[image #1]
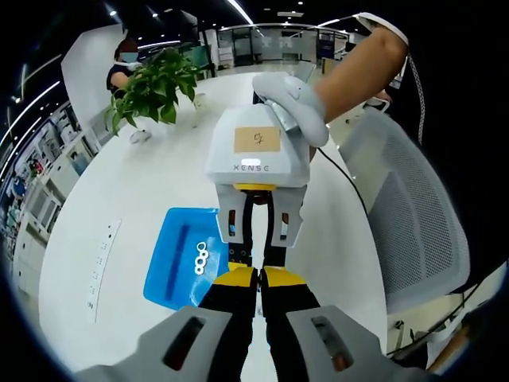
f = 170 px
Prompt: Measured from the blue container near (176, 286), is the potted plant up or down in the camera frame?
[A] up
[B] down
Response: A

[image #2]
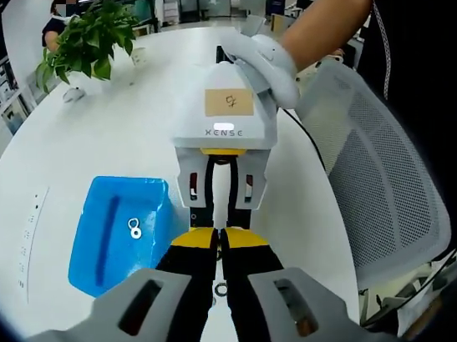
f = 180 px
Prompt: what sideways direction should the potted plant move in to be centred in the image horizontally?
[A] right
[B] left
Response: A

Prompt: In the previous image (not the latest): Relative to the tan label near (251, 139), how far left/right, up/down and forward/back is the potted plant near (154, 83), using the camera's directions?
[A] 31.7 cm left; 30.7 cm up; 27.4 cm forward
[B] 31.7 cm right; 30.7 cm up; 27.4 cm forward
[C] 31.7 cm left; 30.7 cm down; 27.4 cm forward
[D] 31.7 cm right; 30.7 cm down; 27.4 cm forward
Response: A

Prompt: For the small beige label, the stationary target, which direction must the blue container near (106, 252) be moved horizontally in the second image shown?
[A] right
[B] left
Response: A

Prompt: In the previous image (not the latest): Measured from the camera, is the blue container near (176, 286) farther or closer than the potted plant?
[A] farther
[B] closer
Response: B

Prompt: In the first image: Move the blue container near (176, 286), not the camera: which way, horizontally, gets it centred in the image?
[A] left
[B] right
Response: B

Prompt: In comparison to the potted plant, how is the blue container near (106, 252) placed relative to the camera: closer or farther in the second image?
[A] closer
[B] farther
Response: A

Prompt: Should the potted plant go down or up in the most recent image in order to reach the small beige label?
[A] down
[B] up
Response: A

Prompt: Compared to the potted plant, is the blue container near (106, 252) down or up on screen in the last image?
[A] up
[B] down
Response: B

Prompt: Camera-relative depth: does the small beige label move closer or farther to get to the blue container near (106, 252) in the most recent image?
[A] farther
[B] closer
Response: A

